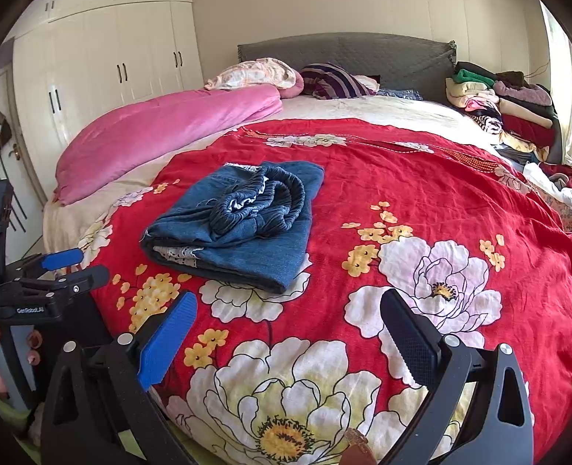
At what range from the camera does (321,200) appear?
312 millimetres

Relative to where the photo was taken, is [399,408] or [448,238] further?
[448,238]

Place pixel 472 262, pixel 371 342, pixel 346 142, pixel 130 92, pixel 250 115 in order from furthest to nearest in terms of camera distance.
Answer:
pixel 130 92 → pixel 250 115 → pixel 346 142 → pixel 472 262 → pixel 371 342

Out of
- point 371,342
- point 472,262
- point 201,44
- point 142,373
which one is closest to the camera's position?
point 142,373

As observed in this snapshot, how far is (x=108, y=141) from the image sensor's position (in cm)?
56.5

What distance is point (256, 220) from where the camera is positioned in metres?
0.236

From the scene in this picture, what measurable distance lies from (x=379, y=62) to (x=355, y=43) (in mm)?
275

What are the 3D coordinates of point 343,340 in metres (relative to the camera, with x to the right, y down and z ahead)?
(0.045, 0.085, 0.161)

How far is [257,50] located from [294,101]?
1.238 meters

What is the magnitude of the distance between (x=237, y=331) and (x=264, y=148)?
39.5cm

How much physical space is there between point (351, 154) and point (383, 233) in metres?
0.242

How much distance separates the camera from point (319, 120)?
67.2 cm

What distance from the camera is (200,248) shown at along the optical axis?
8.79 inches

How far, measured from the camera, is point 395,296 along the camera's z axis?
0.097 metres

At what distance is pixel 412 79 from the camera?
1.372 meters

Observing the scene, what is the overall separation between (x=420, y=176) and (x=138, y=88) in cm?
267.3

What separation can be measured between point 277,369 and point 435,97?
83.97 inches

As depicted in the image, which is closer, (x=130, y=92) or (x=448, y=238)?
(x=448, y=238)

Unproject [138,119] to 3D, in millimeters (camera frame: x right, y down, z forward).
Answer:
(-537, -408, 626)

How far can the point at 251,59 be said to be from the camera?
6.112ft

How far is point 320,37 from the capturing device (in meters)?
1.497

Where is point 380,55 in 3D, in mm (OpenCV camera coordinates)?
(806, -1503, 1377)

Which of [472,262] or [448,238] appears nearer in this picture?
[472,262]
